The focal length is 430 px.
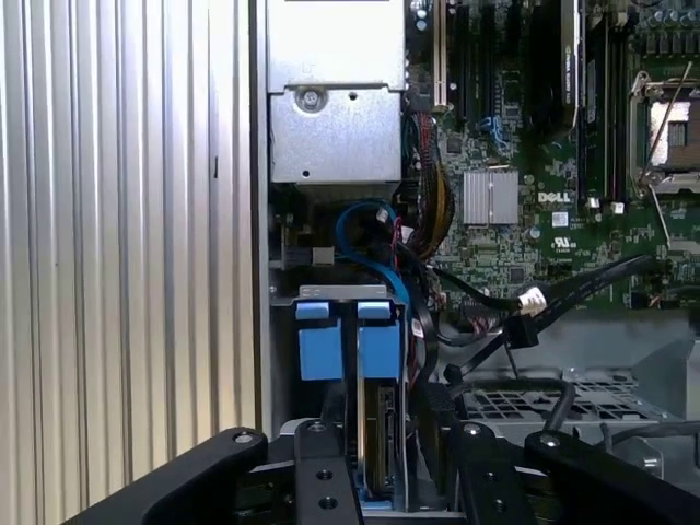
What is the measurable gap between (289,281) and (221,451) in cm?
15.2

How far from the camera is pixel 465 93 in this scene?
13.55 inches

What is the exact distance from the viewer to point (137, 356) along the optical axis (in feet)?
1.24

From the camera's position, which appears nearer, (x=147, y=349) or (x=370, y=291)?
(x=370, y=291)

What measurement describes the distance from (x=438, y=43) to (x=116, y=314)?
1.151 ft

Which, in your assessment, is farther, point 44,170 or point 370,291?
point 44,170

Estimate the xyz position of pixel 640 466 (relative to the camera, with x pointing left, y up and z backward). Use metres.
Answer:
(-0.151, -0.104, -0.223)

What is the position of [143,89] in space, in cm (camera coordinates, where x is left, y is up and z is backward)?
(17.9, 15.4, -37.1)

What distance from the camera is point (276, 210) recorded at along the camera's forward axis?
232 mm

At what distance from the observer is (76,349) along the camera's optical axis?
1.239 feet

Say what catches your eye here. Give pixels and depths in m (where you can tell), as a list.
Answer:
- motherboard [514, 230]: 0.351 m
- white connector [531, 299]
- disk [380, 439]: 0.226 m

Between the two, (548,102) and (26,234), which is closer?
(548,102)

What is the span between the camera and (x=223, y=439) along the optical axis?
4.12 inches

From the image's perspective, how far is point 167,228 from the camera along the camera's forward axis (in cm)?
37.5

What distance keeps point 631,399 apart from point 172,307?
37.3 cm

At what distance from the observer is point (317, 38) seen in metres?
0.20

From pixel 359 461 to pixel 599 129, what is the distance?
29.2 centimetres

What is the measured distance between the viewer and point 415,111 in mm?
279
